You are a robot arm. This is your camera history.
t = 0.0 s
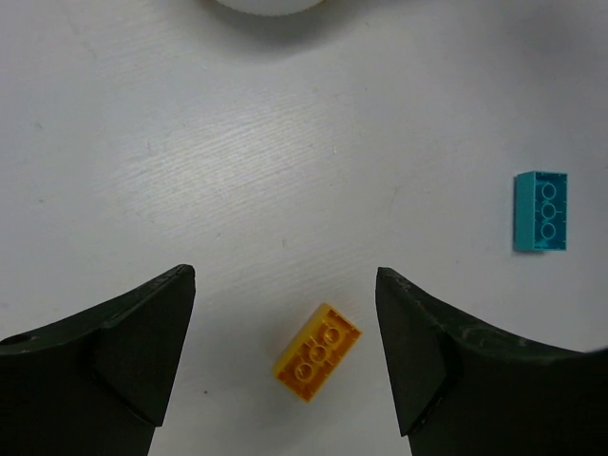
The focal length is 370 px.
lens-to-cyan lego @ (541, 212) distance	29.7 centimetres
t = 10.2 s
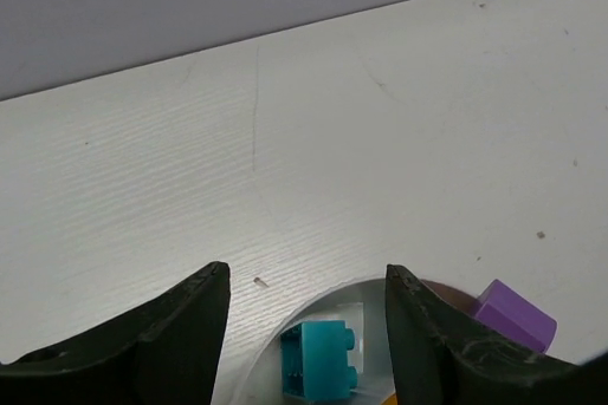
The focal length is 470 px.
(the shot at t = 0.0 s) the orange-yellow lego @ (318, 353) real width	3.6 centimetres
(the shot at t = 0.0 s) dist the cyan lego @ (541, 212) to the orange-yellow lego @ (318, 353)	21.0 centimetres
